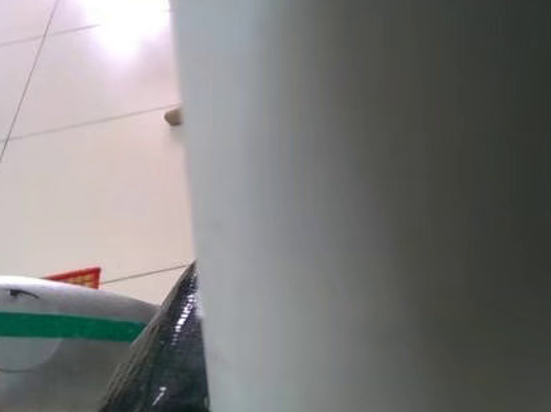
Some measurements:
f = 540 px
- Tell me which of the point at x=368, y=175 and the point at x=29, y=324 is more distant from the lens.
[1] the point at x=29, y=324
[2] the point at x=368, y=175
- [1] the point at x=29, y=324
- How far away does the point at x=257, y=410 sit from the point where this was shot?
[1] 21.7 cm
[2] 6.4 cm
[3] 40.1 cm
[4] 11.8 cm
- [2] 6.4 cm
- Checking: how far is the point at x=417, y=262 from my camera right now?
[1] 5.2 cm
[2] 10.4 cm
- [1] 5.2 cm
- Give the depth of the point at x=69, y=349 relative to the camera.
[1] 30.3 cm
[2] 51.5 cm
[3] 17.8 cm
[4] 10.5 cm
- [1] 30.3 cm
